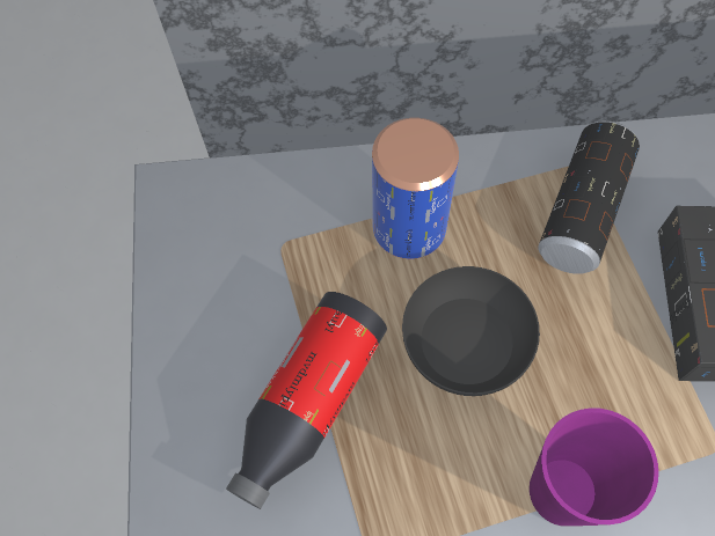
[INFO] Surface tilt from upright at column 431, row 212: 0 deg
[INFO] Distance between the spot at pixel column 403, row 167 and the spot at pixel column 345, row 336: 5.3 inches
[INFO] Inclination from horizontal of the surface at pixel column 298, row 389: 1 deg
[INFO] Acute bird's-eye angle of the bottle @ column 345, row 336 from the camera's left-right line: 61 deg
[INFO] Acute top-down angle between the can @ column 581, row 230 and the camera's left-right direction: 66 deg
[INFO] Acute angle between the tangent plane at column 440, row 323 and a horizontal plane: 0 deg
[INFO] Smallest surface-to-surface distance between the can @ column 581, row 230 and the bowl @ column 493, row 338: 1.8 inches
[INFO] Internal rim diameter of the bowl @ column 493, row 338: 4.2 inches
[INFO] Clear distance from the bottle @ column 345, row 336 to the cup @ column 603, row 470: 5.9 inches
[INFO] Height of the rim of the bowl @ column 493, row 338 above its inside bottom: 1.1 inches
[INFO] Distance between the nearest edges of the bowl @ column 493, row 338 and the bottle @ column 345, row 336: 0.5 inches
